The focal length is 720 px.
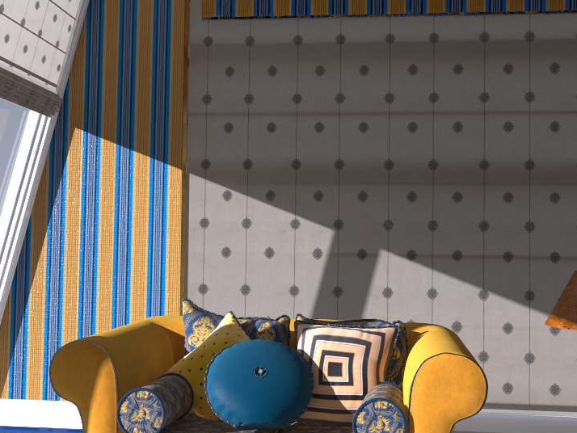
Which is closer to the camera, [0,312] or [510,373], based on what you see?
[510,373]

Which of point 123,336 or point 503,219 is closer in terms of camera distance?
point 123,336

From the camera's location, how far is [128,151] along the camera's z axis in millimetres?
5249

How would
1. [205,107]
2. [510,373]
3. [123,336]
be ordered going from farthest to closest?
[205,107] → [510,373] → [123,336]

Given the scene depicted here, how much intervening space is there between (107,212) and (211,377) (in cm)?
246

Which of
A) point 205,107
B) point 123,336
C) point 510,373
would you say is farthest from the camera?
point 205,107

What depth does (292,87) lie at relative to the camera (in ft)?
16.9

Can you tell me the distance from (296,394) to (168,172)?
2571 mm

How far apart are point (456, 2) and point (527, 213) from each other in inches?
61.2

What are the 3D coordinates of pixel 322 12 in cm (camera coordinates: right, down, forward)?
(24, -145, 509)

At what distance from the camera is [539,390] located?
4.88 m

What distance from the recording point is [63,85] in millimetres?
5263

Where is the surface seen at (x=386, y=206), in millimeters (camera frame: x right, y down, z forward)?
(693, -72, 5050)

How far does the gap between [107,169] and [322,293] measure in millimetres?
1812

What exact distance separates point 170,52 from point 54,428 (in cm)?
274

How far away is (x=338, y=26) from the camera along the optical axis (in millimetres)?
5141

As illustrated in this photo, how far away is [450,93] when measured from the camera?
16.5 feet

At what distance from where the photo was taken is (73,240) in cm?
527

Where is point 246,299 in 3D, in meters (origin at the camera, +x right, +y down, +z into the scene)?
(-0.30, 0.59, 5.14)

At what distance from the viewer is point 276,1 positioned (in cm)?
513

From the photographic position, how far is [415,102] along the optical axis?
5053 mm

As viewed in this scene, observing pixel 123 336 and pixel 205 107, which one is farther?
pixel 205 107

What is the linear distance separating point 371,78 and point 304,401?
275 cm
